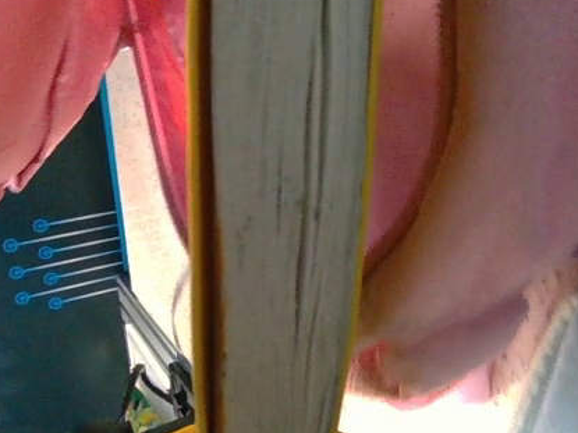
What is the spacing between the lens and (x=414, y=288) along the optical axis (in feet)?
0.248

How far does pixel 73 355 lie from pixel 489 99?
2.520 ft

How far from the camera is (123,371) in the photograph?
789 millimetres

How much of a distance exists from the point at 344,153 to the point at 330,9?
0.038 ft

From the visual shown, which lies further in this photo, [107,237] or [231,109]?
[107,237]

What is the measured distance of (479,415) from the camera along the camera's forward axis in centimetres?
21.5

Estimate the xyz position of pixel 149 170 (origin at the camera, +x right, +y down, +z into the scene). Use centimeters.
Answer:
(-13.4, -4.4, 51.8)

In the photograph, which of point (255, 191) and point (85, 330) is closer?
point (255, 191)

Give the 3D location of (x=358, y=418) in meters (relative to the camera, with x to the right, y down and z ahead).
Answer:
(0.037, 0.108, 0.288)

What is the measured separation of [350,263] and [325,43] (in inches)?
0.73

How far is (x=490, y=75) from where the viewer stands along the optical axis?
74 mm

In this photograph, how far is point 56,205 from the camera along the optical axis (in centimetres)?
67.1

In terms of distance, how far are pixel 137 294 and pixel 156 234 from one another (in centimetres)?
15.3

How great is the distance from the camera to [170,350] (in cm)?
57.7

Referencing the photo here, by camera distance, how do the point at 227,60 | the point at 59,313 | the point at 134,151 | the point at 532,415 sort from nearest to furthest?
the point at 227,60, the point at 532,415, the point at 134,151, the point at 59,313

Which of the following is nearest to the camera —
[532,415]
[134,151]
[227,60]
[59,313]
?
[227,60]

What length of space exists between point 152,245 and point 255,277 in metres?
0.532

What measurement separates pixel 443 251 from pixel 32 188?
66.4cm

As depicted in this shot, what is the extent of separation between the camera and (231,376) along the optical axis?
47 mm

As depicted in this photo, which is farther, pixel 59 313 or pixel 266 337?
pixel 59 313

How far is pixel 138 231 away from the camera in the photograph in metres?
0.597

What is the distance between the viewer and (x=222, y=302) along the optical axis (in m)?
0.046

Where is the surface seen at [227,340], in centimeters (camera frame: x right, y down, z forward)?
(-0.5, 1.1, 4.6)
